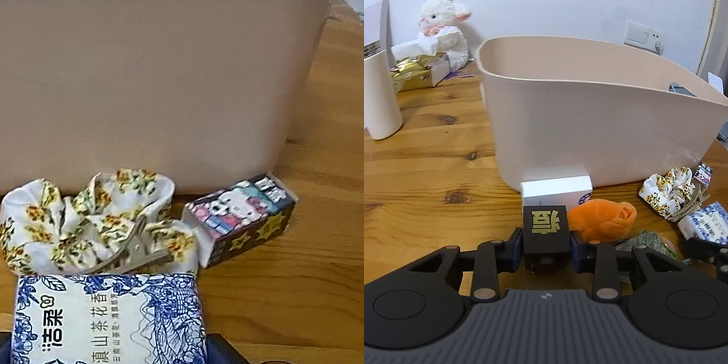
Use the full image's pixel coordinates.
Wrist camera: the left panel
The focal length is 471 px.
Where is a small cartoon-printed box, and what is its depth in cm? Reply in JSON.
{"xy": [240, 219], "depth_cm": 19.9}
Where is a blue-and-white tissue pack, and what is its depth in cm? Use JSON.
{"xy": [108, 335], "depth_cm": 13.3}
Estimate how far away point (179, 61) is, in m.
0.168
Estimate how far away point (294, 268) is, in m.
0.210
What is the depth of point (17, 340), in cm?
13.1
